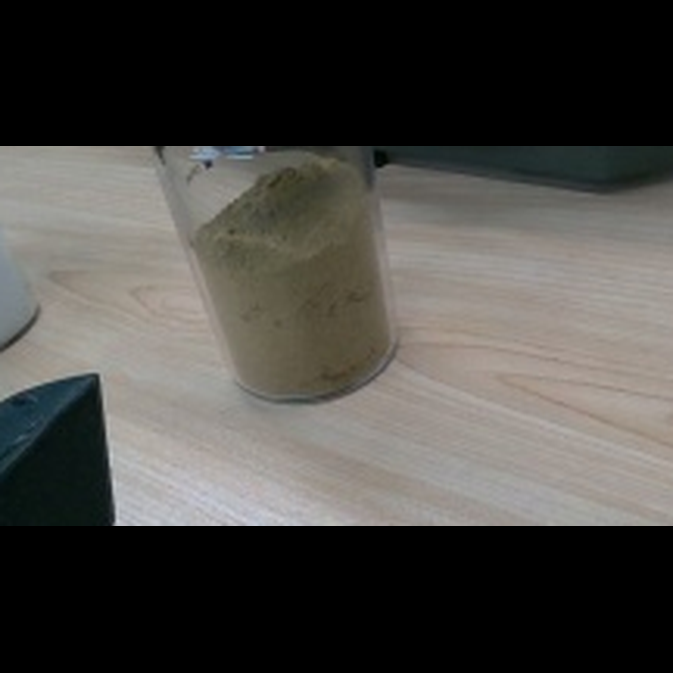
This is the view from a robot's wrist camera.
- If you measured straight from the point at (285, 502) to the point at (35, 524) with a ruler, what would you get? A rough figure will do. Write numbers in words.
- four inches
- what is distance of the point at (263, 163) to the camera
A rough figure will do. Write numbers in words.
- six inches
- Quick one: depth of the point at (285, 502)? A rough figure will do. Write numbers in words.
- seven inches
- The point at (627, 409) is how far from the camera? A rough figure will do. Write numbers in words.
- seven inches
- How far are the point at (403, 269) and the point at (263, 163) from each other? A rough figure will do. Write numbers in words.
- four inches
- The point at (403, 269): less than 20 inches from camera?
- yes
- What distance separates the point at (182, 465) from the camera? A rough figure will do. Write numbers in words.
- seven inches
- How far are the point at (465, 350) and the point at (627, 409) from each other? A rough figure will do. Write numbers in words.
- two inches
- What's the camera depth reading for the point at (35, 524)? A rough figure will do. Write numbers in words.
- three inches
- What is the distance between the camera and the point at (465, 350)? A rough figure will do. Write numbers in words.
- eight inches
